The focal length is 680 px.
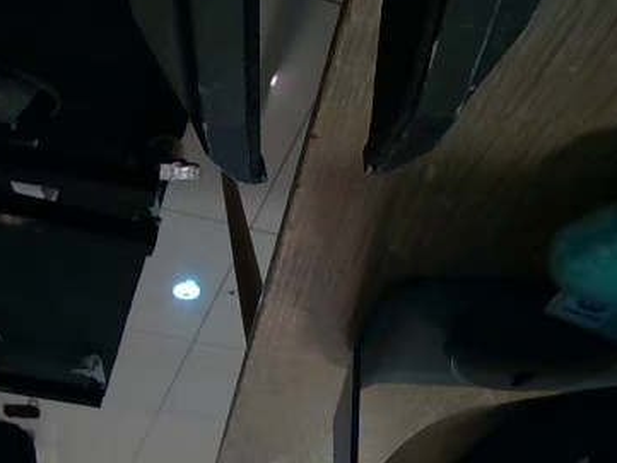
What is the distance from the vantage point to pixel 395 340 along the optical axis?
0.242 m

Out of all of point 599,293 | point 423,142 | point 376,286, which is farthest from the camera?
point 376,286

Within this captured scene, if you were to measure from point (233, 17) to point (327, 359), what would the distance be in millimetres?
209

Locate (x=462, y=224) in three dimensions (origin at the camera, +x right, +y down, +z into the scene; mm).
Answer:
(44, -2, 203)

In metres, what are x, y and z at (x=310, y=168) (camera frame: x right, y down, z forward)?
(0.000, -0.017, 0.184)

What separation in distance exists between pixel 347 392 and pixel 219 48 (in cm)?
18.1

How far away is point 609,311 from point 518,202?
3.8 cm

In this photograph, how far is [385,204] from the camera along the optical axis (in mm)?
196

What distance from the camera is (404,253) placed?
21.6cm

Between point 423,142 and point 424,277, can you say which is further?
point 424,277

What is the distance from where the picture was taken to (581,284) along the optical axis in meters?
0.183

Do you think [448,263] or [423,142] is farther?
[448,263]

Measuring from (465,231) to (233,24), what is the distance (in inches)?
5.57

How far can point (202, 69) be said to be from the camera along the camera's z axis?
0.272ft

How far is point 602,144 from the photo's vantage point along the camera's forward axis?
175mm

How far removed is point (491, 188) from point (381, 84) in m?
0.097

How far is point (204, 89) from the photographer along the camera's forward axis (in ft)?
0.281

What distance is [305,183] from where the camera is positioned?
190 mm

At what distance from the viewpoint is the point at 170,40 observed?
7.9 centimetres

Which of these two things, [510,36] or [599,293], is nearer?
[510,36]

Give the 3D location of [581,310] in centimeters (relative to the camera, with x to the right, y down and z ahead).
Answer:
(7.6, 2.2, 19.8)

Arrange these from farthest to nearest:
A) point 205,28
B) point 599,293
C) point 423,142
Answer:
point 599,293 > point 423,142 > point 205,28
